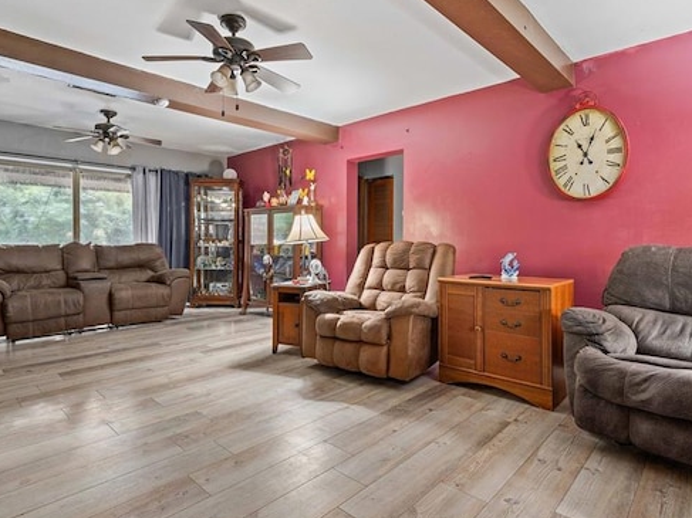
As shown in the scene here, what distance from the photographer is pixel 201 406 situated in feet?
8.53

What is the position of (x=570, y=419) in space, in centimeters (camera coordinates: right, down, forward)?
(132, 94, 251)

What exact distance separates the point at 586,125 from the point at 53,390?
4.34 meters

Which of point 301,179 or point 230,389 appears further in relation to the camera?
point 301,179

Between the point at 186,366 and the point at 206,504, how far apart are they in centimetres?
191

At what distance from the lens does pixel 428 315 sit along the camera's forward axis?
10.1 feet

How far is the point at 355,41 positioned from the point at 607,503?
3.01 meters

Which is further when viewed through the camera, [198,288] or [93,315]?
[198,288]

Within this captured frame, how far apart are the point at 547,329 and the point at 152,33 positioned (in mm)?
3307

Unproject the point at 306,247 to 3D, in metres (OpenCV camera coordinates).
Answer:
(-0.52, -0.15, 5.38)

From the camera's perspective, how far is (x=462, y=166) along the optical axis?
158 inches

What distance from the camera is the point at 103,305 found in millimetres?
4777

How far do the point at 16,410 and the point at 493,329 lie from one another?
10.1 feet

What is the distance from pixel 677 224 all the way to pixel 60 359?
16.2 ft

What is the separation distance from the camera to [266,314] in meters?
5.86

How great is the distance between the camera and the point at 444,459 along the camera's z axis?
2.02 metres

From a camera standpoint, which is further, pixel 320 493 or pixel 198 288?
pixel 198 288

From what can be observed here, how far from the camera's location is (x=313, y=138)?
16.5 feet

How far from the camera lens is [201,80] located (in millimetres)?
3764

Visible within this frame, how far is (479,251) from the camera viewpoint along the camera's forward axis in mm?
3915

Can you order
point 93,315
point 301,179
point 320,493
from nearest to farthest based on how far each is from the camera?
point 320,493
point 93,315
point 301,179

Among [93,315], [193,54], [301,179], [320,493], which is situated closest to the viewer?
[320,493]

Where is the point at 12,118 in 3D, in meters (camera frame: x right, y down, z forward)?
(-4.06, -1.71, 4.89)
